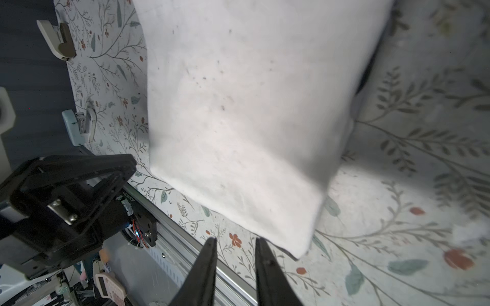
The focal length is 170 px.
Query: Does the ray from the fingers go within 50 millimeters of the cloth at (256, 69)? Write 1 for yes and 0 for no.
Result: 0
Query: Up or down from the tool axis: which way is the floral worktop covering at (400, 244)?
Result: down
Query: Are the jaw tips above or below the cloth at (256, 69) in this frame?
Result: below
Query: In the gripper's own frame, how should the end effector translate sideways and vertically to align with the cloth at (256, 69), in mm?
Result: right by 15 millimeters; up by 80 millimeters
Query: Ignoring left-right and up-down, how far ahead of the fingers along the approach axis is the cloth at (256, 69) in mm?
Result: roughly 65 millimeters
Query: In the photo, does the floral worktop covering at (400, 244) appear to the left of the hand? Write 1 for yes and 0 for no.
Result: 0
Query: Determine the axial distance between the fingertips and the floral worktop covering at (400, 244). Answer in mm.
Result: roughly 15 millimeters
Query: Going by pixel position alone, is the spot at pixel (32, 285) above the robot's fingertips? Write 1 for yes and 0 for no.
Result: 0
